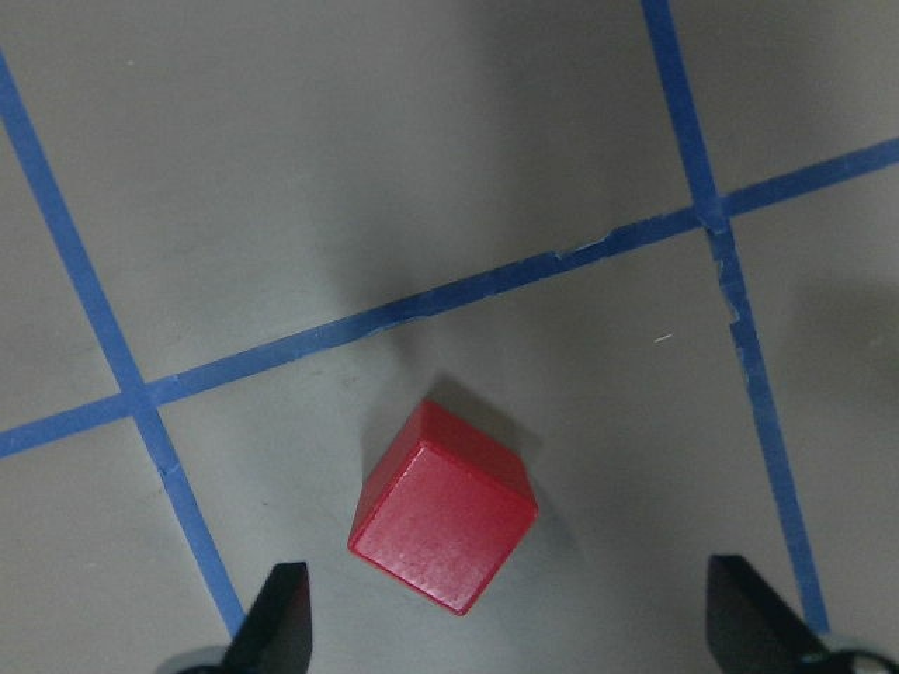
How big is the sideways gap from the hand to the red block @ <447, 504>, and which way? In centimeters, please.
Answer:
1.5 centimeters left or so.
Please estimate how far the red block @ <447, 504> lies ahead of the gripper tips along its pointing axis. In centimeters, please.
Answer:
I'd say 5.9 centimeters.
